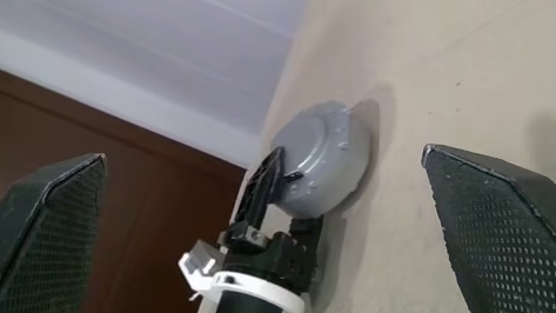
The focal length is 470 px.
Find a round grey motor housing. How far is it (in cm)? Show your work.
Location: (325, 141)
Endpoints: (317, 105), (328, 211)
Size in pixels = sqrt((328 - 317)^2 + (211 - 105)^2) = 107 px
Real size: about 8.2 cm
Distance = focal length * real size / size in pixels = 470 * 8.2 / 107 = 36.0 cm
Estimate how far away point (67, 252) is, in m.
0.08
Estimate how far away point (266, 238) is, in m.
0.31
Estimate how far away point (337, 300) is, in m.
0.29
